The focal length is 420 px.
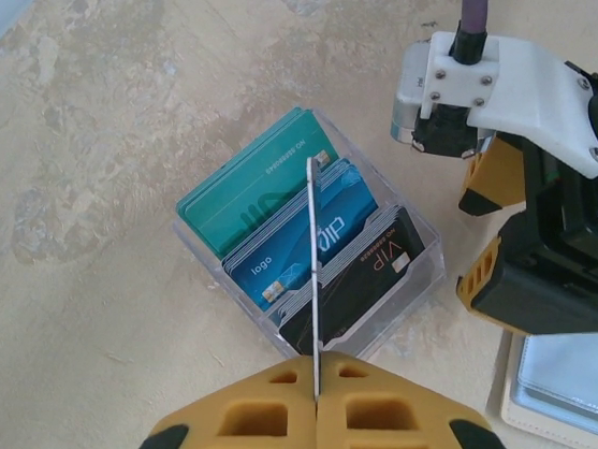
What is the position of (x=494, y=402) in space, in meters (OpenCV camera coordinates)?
(0.111, 0.101, 0.235)

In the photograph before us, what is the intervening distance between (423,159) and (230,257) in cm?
15.5

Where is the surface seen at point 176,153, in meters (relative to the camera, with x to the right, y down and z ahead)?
(-0.089, -0.052, 0.307)

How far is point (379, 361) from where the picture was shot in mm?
247

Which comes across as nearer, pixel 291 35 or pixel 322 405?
pixel 322 405

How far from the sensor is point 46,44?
0.354 metres

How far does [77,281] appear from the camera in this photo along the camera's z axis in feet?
0.927

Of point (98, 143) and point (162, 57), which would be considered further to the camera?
point (162, 57)

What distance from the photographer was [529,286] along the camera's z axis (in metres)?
0.162

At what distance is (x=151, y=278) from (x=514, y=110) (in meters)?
0.232

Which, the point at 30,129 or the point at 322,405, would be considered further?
the point at 30,129

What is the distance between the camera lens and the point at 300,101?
31.1 cm

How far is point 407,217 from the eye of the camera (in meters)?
0.220

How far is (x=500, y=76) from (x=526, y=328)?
11.7 cm

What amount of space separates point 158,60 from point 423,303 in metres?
0.274

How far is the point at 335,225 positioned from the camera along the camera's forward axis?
228 millimetres

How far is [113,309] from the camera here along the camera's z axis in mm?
274
